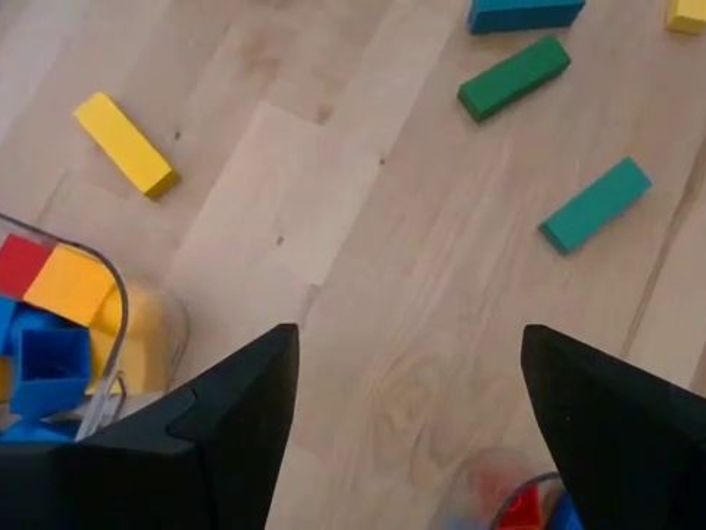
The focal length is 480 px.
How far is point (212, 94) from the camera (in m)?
0.323
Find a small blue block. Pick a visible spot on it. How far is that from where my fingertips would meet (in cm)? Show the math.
Where the fingertips would meet: at (409, 353), depth ≈ 11.0 cm
Small blue block: at (53, 359), depth ≈ 25.9 cm
Forward = object depth − fingertip depth = 25.9 − 11.0 = 14.9 cm
Right of the fingertips ≈ -18.1 cm
Down from the fingertips ≈ 3.0 cm
Straight-line distance = √(forward² + right² + down²) = √(14.9² + (-18.1)² + 3.0²) = 23.6 cm
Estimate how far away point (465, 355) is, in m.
0.297
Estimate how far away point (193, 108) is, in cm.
32.1
